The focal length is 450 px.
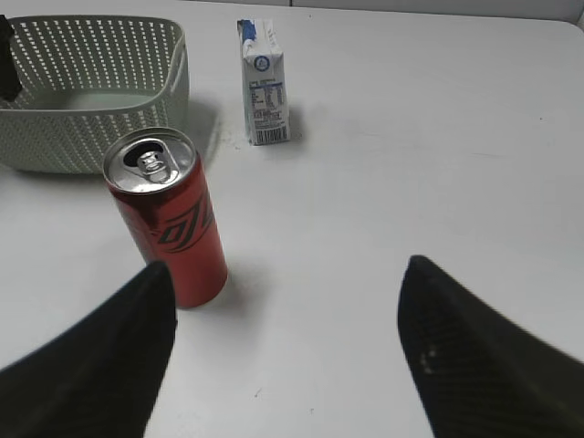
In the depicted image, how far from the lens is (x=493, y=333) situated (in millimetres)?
83

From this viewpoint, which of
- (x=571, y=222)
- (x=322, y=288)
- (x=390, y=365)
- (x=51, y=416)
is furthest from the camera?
(x=571, y=222)

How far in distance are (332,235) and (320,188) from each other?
5.9cm

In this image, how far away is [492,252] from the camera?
38.7 cm

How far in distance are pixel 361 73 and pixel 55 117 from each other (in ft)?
1.189

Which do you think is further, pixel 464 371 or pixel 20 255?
pixel 20 255

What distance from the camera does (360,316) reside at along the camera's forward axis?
35.0cm

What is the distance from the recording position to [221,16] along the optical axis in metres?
0.686

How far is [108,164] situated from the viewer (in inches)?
10.54

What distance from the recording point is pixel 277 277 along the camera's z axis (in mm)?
374

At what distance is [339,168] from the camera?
18.14 inches

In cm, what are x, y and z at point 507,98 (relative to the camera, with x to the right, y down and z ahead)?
(25.3, -12.4, 53.5)

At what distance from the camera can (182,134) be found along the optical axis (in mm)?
290

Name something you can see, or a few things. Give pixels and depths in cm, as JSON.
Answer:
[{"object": "basket", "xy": [92, 137], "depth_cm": 38.7}]

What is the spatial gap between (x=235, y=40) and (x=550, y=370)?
63.5 cm

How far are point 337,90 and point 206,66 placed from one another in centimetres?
18.0

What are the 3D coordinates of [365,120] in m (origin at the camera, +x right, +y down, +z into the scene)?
(0.082, -0.094, 0.511)

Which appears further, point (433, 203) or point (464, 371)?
point (433, 203)
